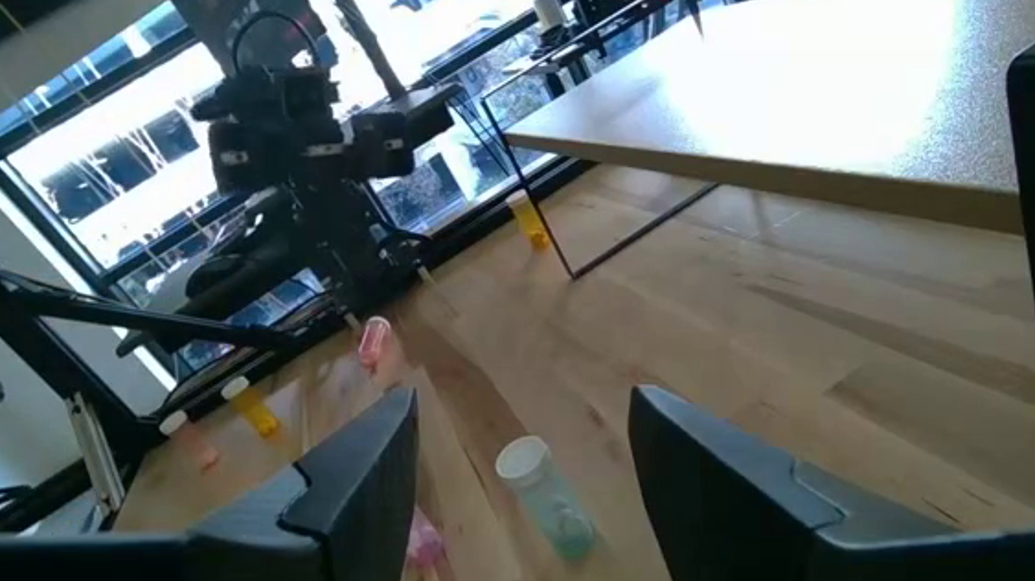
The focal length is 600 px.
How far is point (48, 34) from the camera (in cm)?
303.9
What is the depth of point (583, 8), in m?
2.23
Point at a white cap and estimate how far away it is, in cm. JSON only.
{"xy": [524, 456], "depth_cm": 28.5}
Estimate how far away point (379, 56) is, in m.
1.52
